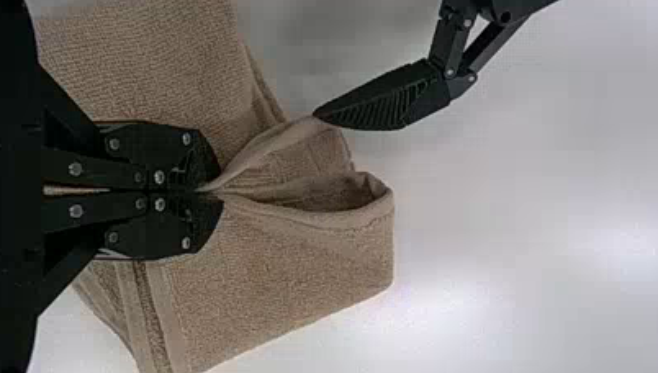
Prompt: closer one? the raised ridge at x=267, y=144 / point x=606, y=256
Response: the raised ridge at x=267, y=144

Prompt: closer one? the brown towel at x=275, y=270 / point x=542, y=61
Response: the brown towel at x=275, y=270

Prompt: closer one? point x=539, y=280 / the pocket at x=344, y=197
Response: the pocket at x=344, y=197

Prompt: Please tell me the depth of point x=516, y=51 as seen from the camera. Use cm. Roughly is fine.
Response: 31 cm

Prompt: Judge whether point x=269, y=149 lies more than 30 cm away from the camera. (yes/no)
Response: no

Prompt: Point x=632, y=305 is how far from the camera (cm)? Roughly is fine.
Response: 45 cm

